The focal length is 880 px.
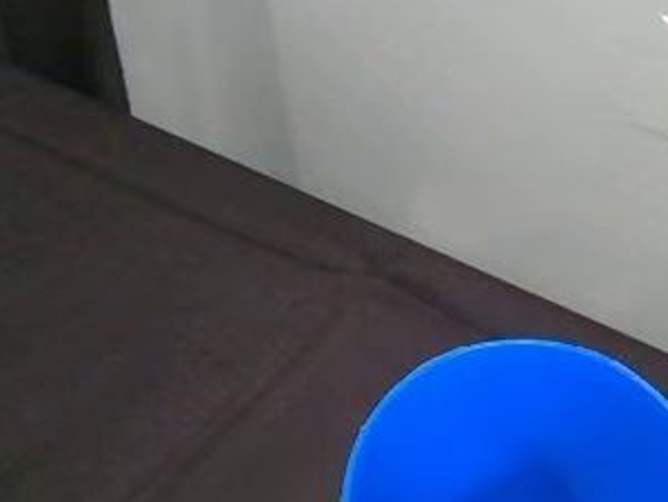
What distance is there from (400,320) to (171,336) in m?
0.109

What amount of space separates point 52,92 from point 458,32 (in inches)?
12.26

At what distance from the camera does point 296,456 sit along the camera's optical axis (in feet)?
1.221

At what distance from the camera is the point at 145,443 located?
383mm

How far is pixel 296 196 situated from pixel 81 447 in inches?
7.51

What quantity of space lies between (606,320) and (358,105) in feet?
1.004

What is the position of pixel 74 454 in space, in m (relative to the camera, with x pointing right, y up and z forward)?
(-0.107, -0.085, 0.381)

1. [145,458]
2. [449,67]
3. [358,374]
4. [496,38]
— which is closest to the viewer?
[145,458]

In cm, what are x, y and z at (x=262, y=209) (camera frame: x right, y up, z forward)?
(-3.8, 2.3, 50.2)

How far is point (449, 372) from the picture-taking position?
0.159 metres

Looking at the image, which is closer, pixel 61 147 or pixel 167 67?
pixel 61 147

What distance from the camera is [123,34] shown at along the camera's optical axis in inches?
40.03

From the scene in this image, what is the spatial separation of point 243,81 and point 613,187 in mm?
415

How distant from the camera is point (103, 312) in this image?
0.446m

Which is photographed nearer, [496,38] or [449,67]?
[496,38]

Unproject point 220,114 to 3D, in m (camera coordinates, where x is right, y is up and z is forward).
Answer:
(-0.120, 0.148, 0.983)

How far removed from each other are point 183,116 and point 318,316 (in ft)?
2.103

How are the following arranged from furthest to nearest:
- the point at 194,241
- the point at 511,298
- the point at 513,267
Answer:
1. the point at 513,267
2. the point at 194,241
3. the point at 511,298

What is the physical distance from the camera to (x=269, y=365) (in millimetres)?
412

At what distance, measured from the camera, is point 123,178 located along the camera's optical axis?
53.3 centimetres

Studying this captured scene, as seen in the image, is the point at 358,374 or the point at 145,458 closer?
the point at 145,458

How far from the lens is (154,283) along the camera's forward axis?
0.461 m

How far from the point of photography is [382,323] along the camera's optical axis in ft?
1.408
